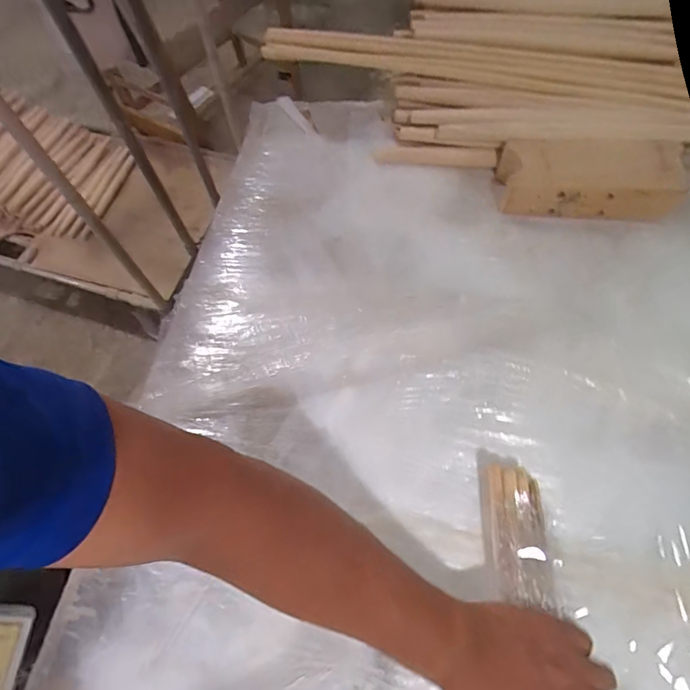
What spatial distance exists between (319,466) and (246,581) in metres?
0.179

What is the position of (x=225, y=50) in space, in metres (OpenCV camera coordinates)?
(-0.475, -1.166, 1.769)

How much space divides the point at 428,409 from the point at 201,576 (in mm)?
282

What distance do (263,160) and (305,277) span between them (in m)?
0.222

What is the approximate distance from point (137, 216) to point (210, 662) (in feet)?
4.140

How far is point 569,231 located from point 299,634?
55.1 cm

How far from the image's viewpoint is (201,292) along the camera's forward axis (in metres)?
0.572

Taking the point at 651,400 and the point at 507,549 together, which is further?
the point at 651,400

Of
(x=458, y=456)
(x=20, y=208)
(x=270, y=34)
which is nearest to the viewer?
(x=458, y=456)

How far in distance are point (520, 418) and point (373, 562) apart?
24.1cm

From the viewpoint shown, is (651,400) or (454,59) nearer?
(651,400)

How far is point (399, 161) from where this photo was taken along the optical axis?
2.070ft

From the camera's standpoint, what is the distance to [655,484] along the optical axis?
0.451 metres

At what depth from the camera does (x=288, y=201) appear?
0.618 m

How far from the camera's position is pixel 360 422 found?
0.489 m

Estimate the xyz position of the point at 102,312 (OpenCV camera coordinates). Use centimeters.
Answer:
(-76.1, -10.3, 140.8)

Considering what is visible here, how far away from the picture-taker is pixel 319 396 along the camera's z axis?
50.1 cm

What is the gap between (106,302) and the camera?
138.4 cm

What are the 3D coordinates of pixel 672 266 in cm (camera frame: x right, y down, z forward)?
(39.3, -9.4, 54.5)

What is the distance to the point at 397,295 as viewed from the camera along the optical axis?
0.549m

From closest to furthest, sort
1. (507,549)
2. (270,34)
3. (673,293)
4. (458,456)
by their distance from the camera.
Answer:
(507,549) → (458,456) → (673,293) → (270,34)

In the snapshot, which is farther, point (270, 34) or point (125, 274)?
point (125, 274)

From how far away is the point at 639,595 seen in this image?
1.357 ft
